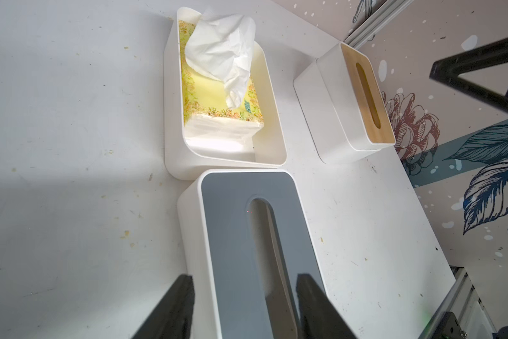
Operator: The yellow floral tissue pack: left or right of the hand? Use a full sentence.
Robot: The lateral correction needed for the yellow floral tissue pack is to the left.
Operator: The distance from the gripper fingertips to the white box at x=337, y=86 is what? Reply in plain English.
Robot: Distance from the fingertips to the white box at x=337, y=86: 350 millimetres.
Operator: How far does the arm still need to advance before the fingertips are even with the yellow floral tissue pack? Use a full sentence.
Robot: Measured along the approach axis, the fingertips are short of the yellow floral tissue pack by 154 millimetres.
Operator: In its own camera frame, must the tool tip rise or drop to point straight at the yellow floral tissue pack? Use a full sentence.
Robot: In the camera picture, the vertical way to aim at the yellow floral tissue pack is up.
